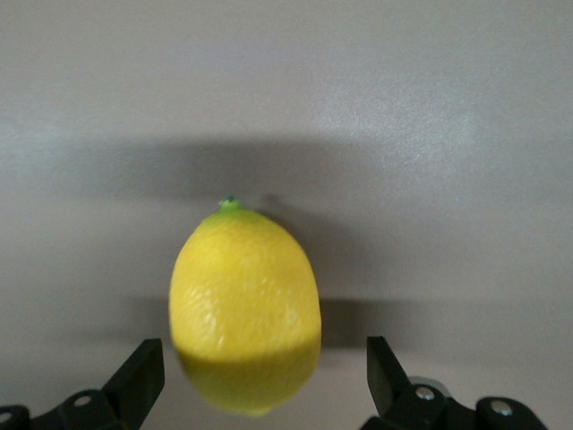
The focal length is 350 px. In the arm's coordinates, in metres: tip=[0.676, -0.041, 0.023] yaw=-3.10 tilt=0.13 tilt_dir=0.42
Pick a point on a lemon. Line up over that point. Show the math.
Lemon: pixel (246, 309)
Going straight down, the gripper lands at: (265, 342)
Offset right in the picture ≈ -0.002 m
Offset up in the picture ≈ 0.029 m
Picture right, in the arm's axes = (cos(yaw), sin(yaw)) = (cos(-3.10), sin(-3.10)) = (-0.999, -0.042)
Picture up, in the arm's axes = (-sin(yaw), cos(yaw)) = (0.042, -0.999)
Move = offset right × picture right + offset up × picture up = -0.002 × (-0.999, -0.042) + 0.029 × (0.042, -0.999) = (0.003, -0.029) m
Target = tip + move = (0.676, -0.041) + (0.003, -0.029) = (0.679, -0.070) m
Length of the move = √(0.003² + (-0.029)²) = 0.029 m
Lined up to begin with (within 0.02 m)? 0.029 ≥ 0.02, so no
